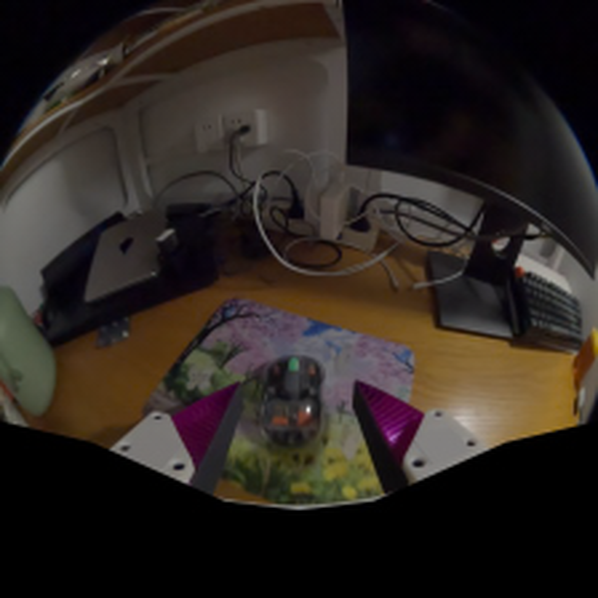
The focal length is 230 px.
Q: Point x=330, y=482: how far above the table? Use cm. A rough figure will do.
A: roughly 0cm
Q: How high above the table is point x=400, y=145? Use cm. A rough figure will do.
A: roughly 21cm
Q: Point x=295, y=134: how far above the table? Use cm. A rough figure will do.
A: roughly 19cm
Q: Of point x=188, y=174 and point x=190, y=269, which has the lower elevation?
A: point x=190, y=269
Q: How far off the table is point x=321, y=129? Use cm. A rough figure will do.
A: roughly 20cm
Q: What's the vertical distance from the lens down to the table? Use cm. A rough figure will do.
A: roughly 23cm
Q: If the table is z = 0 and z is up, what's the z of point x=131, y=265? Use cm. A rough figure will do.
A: roughly 5cm
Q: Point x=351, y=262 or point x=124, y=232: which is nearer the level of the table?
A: point x=351, y=262
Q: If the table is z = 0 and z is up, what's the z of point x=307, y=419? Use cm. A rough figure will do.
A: roughly 4cm
